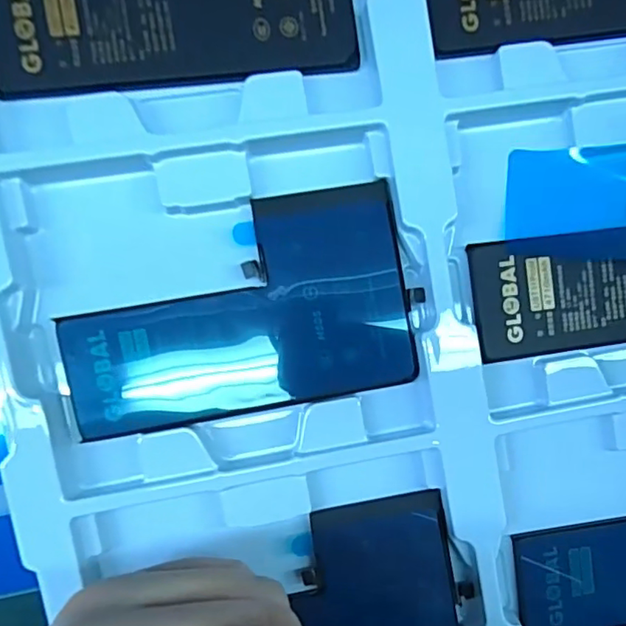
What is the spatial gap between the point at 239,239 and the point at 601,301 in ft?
0.402

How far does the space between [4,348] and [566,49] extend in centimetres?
20.0

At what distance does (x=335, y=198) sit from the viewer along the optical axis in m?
0.194

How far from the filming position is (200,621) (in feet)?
0.396

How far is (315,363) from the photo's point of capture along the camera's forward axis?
0.614ft

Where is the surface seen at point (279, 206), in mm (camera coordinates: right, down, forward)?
(-9, -32, 193)

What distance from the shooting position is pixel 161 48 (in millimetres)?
195

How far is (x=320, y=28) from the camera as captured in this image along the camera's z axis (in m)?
0.196

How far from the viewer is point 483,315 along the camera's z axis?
0.188m

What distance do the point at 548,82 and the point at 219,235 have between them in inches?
4.62

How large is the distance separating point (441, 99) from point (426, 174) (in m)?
0.023

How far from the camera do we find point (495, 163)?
197mm

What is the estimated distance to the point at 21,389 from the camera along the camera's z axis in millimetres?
179

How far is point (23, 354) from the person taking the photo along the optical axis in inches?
7.42

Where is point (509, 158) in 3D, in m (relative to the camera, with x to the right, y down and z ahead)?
(0.068, -0.051, 0.197)

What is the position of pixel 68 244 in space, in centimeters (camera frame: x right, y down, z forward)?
(-7.5, -1.9, 19.4)

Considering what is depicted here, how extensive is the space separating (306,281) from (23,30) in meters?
0.108

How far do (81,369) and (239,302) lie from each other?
5.3 centimetres
